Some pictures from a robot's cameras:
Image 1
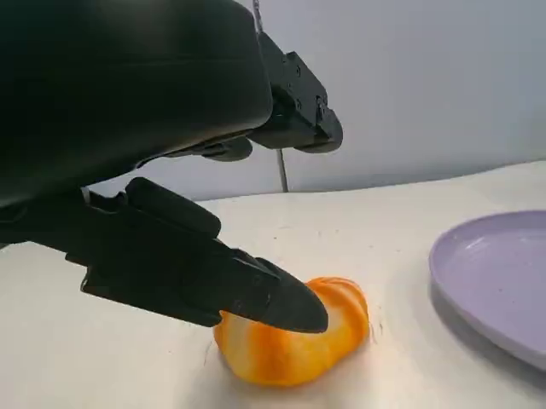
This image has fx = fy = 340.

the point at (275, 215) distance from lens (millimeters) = 472
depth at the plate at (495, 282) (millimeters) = 258
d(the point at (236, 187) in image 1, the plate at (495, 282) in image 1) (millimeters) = 392
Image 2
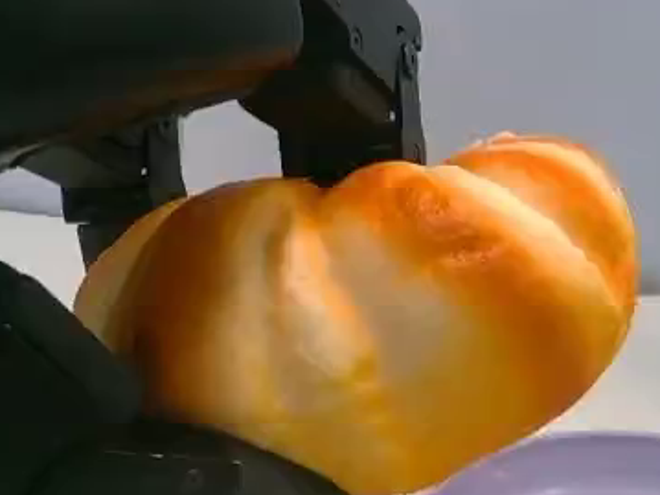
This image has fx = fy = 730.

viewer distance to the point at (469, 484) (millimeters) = 248
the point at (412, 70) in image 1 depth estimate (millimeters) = 442
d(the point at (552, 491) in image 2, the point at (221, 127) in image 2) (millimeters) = 285
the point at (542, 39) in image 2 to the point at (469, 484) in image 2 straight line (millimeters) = 261
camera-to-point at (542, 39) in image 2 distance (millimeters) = 404
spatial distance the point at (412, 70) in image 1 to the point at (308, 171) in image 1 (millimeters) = 202
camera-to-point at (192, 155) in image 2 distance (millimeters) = 453
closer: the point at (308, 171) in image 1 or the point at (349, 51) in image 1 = point at (349, 51) in image 1
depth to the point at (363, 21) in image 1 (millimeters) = 425
